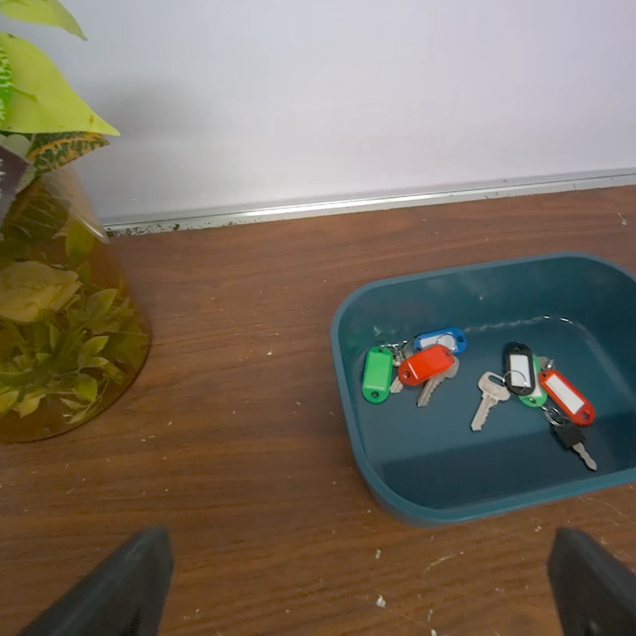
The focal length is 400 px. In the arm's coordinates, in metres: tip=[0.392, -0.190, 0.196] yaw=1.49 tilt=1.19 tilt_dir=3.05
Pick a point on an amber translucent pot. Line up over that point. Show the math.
Amber translucent pot: at (30, 327)
Where the gripper would land: (341, 622)
Offset right in the picture ≈ -0.193 m
Offset up in the picture ≈ 0.128 m
Picture right, in the arm's axes = (cos(yaw), sin(yaw)) = (cos(1.49), sin(1.49)) = (0.081, 0.997)
Picture up, in the arm's axes = (-sin(yaw), cos(yaw)) = (-0.997, 0.081)
Move = offset right × picture right + offset up × picture up = -0.193 × (0.081, 0.997) + 0.128 × (-0.997, 0.081) = (-0.143, -0.182) m
Goal = tip + move = (0.392, -0.190) + (-0.143, -0.182) = (0.249, -0.372) m
Length of the move = √((-0.143)² + (-0.182)²) = 0.231 m
Lined up to begin with (within 0.02 m)? 0.231 ≥ 0.02, so no
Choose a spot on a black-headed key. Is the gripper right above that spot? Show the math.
Black-headed key: at (570, 436)
Where the gripper would land: (341, 622)
Offset right in the picture ≈ 0.170 m
Offset up in the picture ≈ 0.104 m
Picture right, in the arm's axes = (cos(yaw), sin(yaw)) = (cos(1.49), sin(1.49)) = (0.081, 0.997)
Picture up, in the arm's axes = (-sin(yaw), cos(yaw)) = (-0.997, 0.081)
Move = offset right × picture right + offset up × picture up = 0.170 × (0.081, 0.997) + 0.104 × (-0.997, 0.081) = (-0.090, 0.178) m
Goal = tip + move = (0.392, -0.190) + (-0.090, 0.178) = (0.302, -0.012) m
Length of the move = √((-0.090)² + 0.178²) = 0.199 m
Lined up (within 0.02 m)? 0.199 ≥ 0.02, so no
